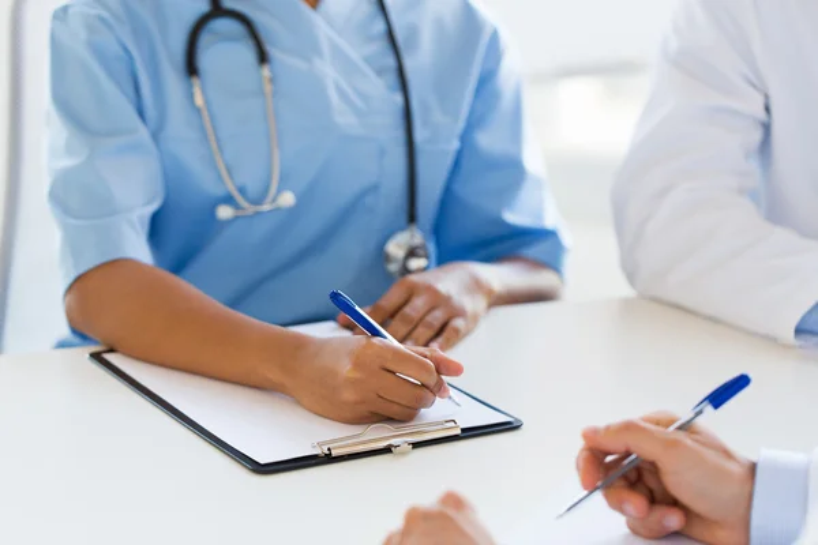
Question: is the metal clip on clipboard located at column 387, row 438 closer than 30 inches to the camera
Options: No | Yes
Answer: No

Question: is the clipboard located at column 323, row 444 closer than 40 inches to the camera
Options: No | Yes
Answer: No

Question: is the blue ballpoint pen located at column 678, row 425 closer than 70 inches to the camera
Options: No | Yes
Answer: Yes

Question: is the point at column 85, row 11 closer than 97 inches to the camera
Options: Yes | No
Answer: Yes

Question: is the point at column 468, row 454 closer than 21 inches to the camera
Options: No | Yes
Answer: No

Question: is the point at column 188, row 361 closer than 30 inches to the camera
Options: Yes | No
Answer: No

